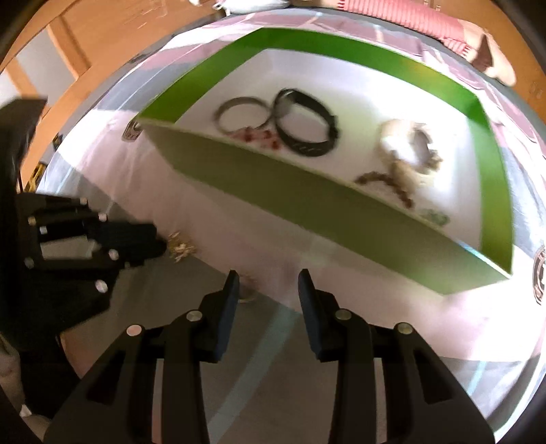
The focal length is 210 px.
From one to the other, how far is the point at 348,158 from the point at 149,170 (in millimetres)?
201

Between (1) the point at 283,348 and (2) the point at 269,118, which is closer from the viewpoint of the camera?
(1) the point at 283,348

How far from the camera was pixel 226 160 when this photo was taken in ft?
0.381

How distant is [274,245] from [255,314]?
51mm

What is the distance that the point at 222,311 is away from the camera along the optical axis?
83 millimetres

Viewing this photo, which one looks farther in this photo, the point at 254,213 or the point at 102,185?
the point at 102,185

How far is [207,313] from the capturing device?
8.1 cm

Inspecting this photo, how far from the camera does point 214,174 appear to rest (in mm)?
147

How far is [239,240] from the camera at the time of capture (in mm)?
155

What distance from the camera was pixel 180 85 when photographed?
146mm

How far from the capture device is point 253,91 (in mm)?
224

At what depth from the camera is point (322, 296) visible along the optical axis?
92 millimetres

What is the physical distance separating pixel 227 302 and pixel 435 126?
0.941 feet

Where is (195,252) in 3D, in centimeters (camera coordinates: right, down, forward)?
(-5.7, 2.3, 15.5)

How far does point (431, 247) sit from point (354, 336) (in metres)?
0.060

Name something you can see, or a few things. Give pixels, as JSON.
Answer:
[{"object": "brown bead string", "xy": [400, 192]}]

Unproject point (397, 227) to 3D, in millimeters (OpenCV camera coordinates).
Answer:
(59, 2, 85)

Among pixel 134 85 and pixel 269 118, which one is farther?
pixel 134 85
